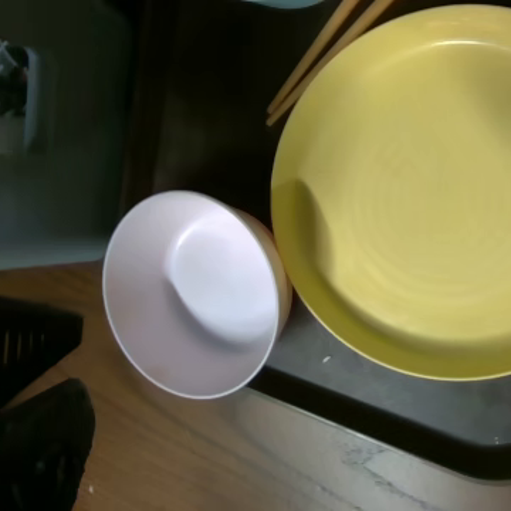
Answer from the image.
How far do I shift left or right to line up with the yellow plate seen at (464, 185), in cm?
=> 7.9cm to the right
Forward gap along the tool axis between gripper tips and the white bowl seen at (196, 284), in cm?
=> 20.0cm
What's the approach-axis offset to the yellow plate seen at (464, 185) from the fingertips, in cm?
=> 16.5cm
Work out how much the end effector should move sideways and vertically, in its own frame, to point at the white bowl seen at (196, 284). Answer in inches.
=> 3.1in to the left; 3.0in down
